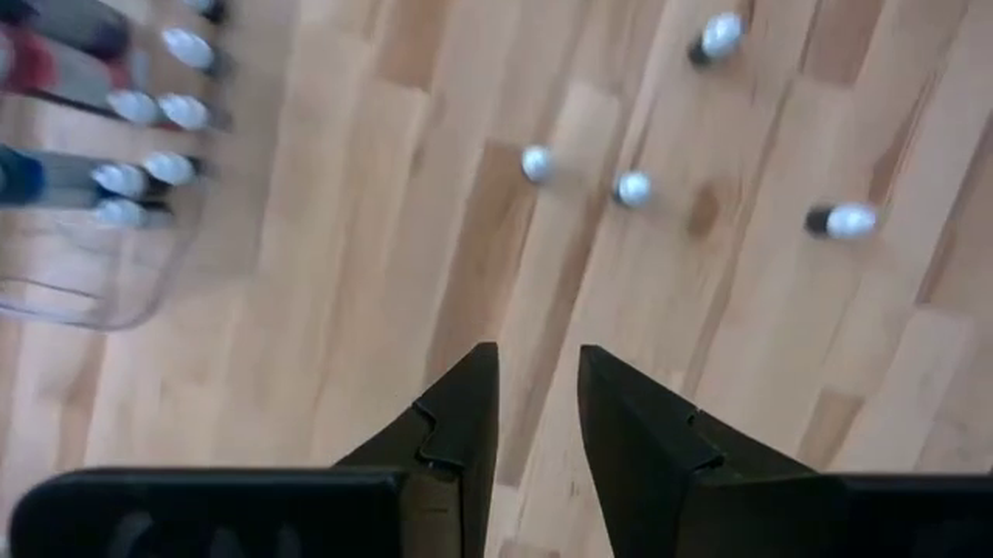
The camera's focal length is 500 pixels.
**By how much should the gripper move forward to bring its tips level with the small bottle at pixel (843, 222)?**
198 mm

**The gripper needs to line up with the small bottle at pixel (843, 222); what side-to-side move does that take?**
Right 195 mm

